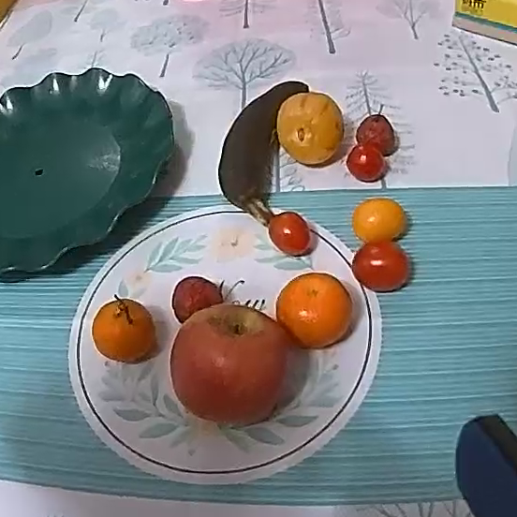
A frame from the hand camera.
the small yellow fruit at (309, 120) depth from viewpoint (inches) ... 16
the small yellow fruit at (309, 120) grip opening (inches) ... 2
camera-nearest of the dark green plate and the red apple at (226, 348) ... red apple
